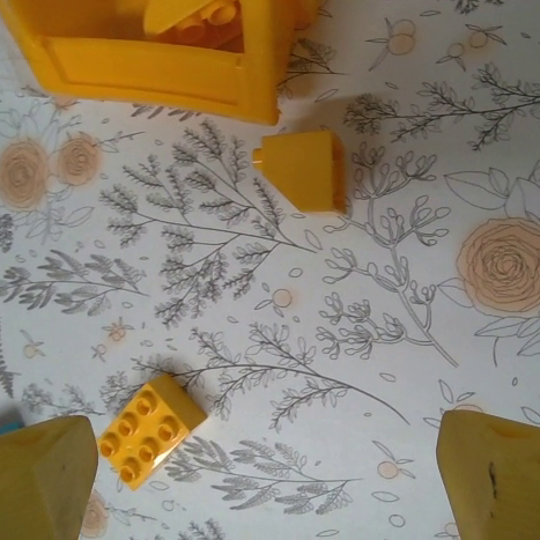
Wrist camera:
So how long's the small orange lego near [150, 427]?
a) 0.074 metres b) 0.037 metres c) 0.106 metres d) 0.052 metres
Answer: d
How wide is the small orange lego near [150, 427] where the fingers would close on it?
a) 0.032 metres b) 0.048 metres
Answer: a
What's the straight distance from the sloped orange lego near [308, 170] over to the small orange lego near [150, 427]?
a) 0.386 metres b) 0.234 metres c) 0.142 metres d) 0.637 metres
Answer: c
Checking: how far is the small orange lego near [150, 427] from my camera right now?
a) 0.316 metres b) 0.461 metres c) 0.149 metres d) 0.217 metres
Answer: d
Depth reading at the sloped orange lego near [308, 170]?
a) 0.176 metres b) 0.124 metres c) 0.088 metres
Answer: a
